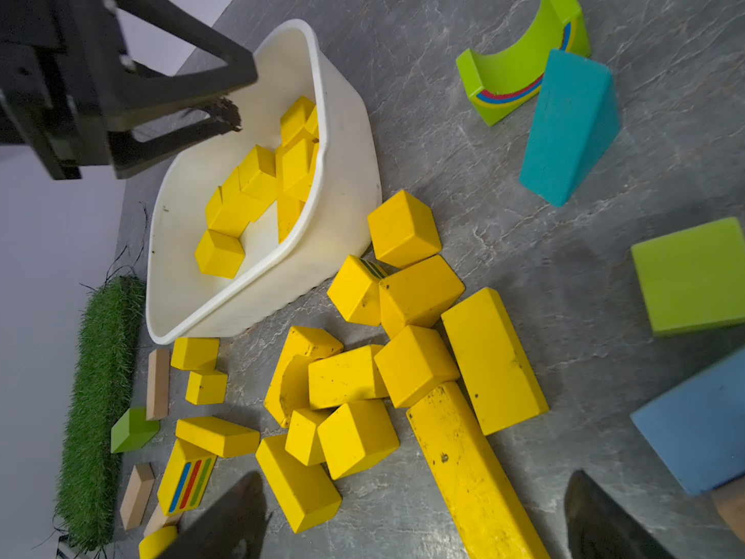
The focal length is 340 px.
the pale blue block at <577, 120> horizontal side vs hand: right
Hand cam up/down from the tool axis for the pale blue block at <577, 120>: up
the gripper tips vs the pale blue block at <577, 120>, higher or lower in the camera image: lower
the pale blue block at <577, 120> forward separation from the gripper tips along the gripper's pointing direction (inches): 3.9
